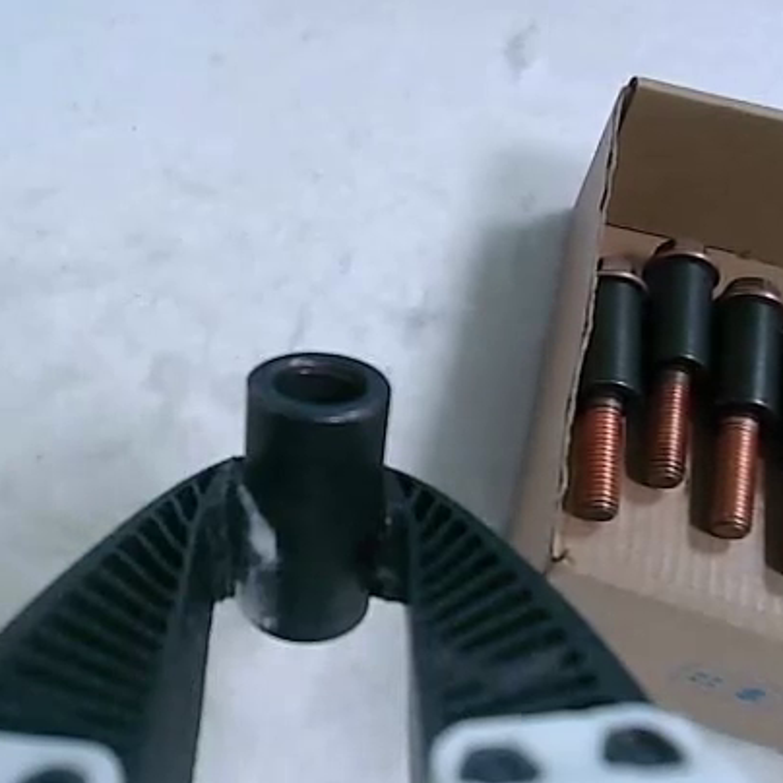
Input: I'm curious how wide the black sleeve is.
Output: 2.0 centimeters
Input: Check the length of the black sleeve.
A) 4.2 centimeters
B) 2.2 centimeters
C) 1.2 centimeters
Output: A
